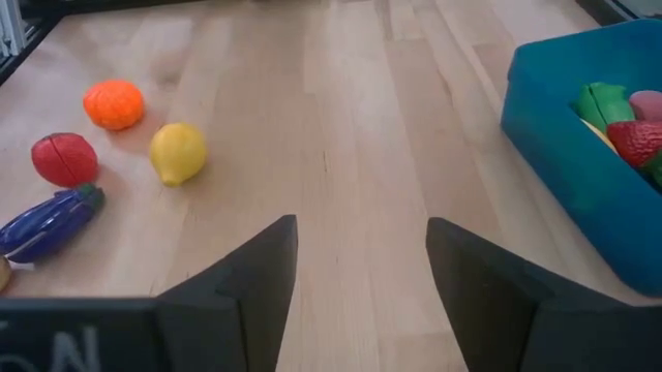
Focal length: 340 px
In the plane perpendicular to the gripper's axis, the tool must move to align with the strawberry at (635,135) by 19.3cm to the right and 0.8cm up.
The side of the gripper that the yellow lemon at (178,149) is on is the left.
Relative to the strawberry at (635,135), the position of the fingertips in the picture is lower.
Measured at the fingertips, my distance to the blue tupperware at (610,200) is 18.9cm.
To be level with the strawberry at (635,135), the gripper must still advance 12.4cm.
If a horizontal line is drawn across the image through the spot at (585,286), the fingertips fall above it.
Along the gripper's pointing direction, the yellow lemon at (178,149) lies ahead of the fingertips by 16.3cm.
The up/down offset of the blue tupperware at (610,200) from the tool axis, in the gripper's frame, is 2.6cm down.
